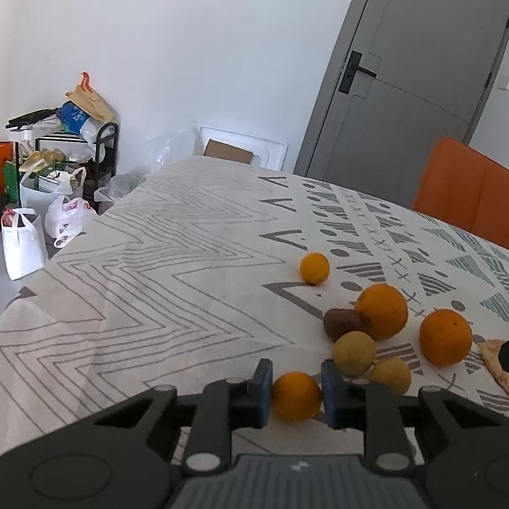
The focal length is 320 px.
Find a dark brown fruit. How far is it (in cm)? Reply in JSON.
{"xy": [342, 323], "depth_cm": 20.5}
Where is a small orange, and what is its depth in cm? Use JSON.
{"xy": [296, 396], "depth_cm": 13.0}
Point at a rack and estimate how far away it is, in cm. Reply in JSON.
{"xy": [53, 142], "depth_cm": 123.8}
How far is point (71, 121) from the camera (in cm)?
113.6
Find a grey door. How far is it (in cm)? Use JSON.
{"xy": [411, 86], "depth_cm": 136.8}
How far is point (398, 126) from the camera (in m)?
1.504
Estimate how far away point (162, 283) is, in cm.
20.4
